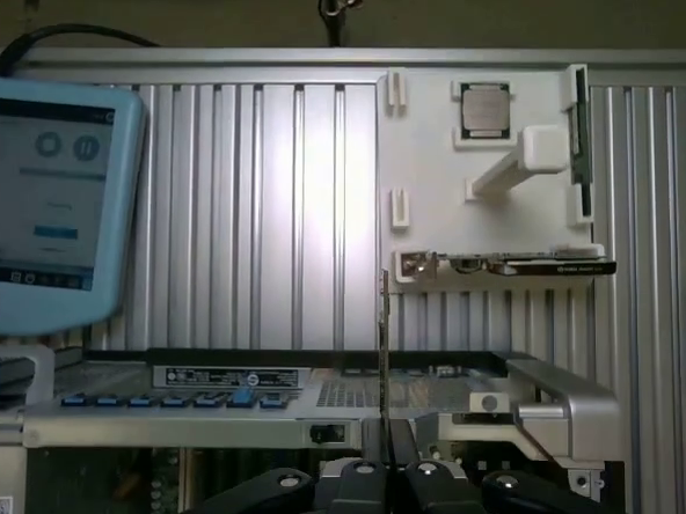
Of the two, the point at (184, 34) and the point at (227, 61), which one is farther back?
the point at (184, 34)
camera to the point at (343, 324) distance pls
about 16.8 inches
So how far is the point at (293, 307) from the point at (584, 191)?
about 11.2 inches
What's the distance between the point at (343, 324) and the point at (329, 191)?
about 5.0 inches
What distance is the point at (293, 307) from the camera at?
about 16.9 inches
